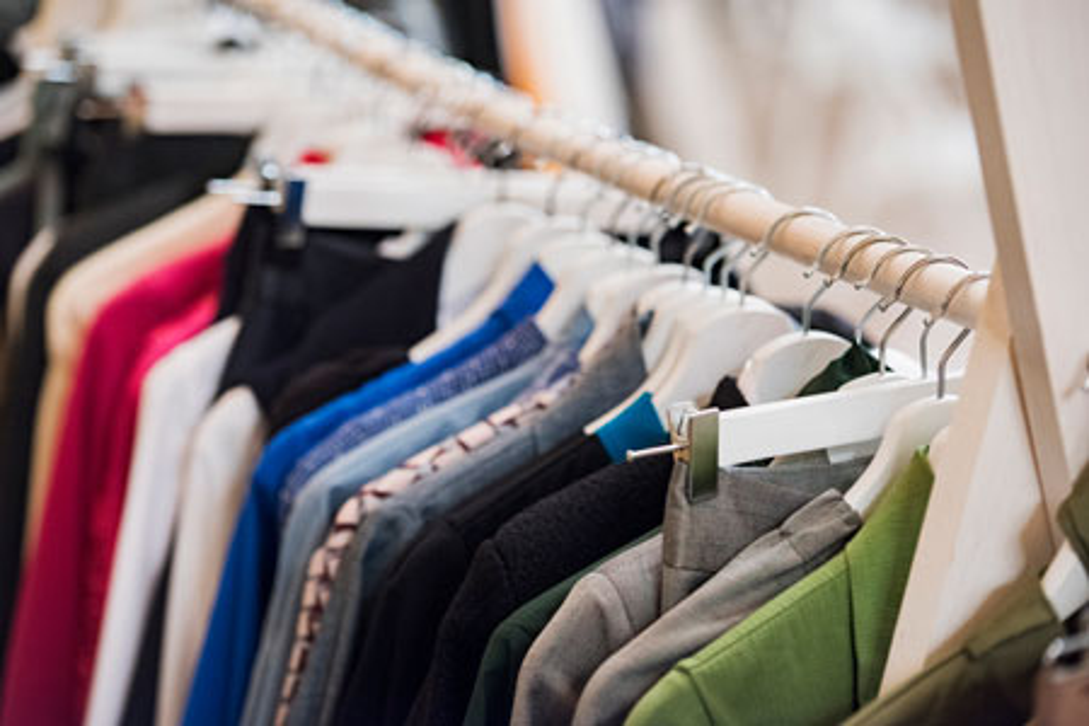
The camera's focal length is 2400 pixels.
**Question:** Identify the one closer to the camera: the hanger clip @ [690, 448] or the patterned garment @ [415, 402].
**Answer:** hanger clip

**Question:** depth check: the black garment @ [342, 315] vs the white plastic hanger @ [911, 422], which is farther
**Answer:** black garment

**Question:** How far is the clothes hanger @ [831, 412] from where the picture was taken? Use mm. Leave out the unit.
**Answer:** 1585

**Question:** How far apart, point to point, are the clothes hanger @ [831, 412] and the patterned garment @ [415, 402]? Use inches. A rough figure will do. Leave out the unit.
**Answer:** 17

